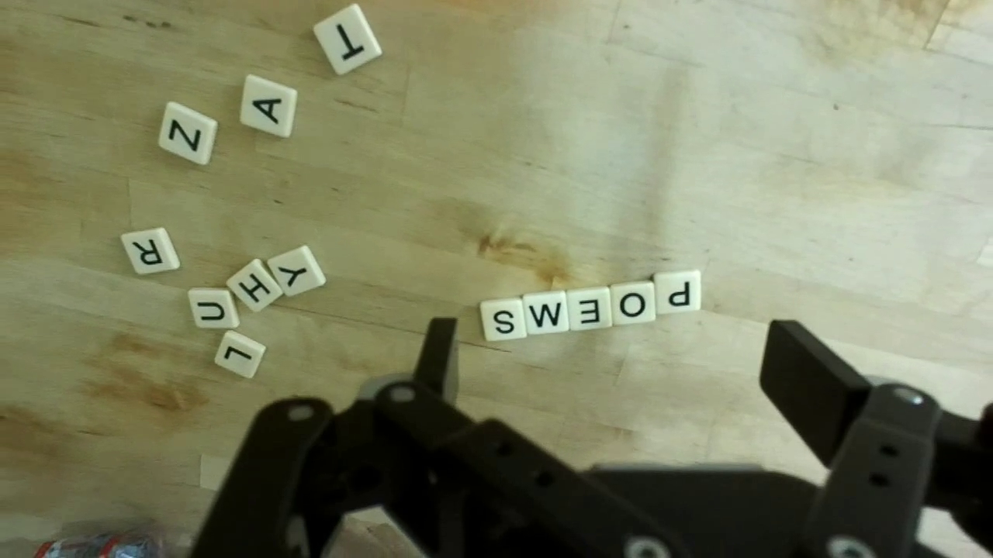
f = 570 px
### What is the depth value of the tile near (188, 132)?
~22.2 cm.

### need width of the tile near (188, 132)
~2.1 cm.

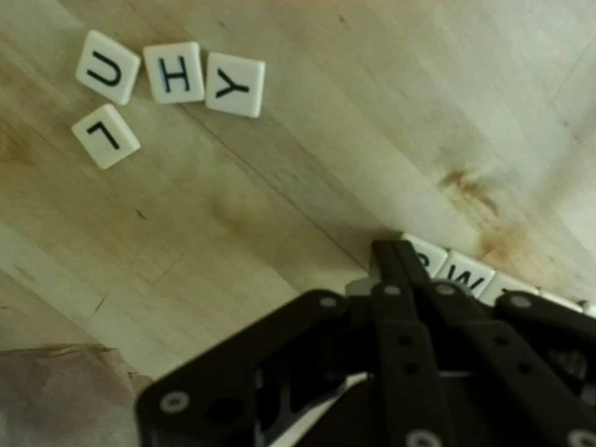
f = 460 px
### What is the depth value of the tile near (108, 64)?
~15.5 cm.

